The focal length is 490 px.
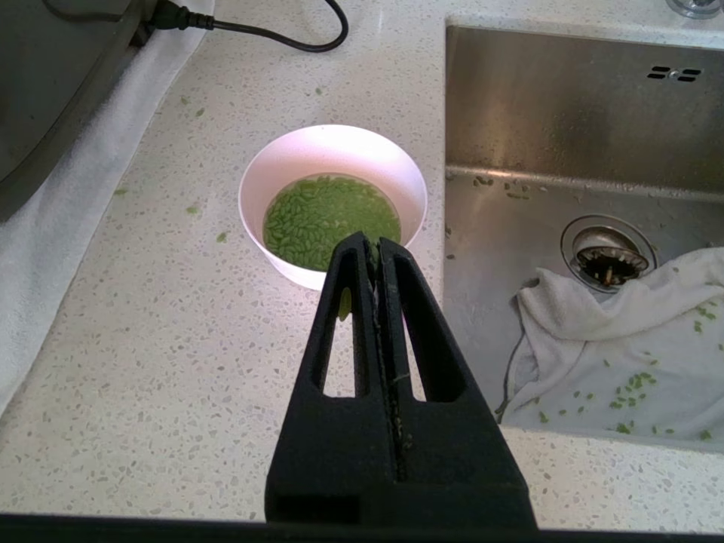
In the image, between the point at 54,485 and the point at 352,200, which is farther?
the point at 352,200

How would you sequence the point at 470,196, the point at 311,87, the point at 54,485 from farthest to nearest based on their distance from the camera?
the point at 470,196
the point at 311,87
the point at 54,485

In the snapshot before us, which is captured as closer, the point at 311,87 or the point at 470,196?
the point at 311,87

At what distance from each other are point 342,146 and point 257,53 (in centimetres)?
18.6

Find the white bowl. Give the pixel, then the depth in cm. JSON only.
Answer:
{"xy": [332, 200], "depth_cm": 35.3}

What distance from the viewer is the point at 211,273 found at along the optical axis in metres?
0.35

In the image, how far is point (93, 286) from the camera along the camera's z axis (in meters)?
0.34

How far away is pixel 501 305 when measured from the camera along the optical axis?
0.58 metres

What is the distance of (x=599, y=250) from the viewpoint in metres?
0.64

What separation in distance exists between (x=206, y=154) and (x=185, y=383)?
0.656 feet

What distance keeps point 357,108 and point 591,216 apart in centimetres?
39.5

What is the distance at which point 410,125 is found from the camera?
0.43 m

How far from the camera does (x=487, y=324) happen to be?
22.28 inches

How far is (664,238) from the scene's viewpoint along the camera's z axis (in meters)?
0.66

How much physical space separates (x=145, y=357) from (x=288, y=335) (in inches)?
3.74

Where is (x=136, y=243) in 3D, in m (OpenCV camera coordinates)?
(-0.171, -0.021, 0.355)

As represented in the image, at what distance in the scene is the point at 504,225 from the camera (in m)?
0.66

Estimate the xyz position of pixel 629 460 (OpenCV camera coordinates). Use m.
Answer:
(0.149, 0.106, 0.283)
